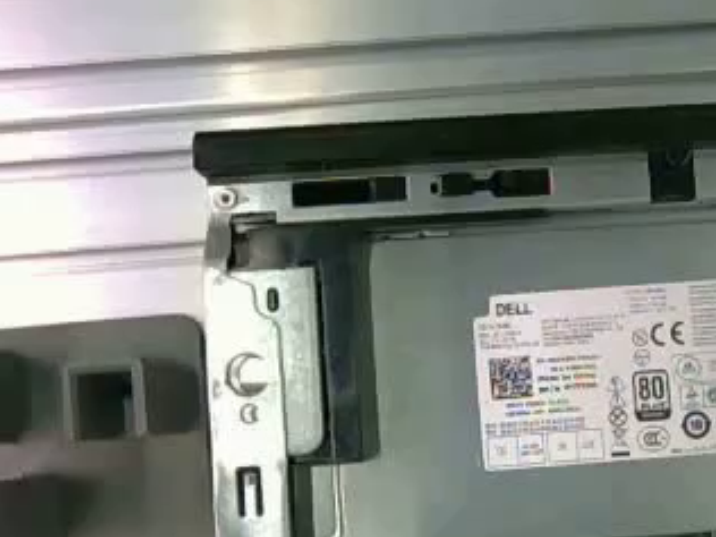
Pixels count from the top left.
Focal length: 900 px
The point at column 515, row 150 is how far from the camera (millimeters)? 211
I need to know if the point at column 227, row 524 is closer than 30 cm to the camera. yes
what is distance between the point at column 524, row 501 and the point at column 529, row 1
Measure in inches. 10.0
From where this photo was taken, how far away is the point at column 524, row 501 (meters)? 0.210
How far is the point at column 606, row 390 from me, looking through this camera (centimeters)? 21.1
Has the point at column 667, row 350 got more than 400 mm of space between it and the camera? no
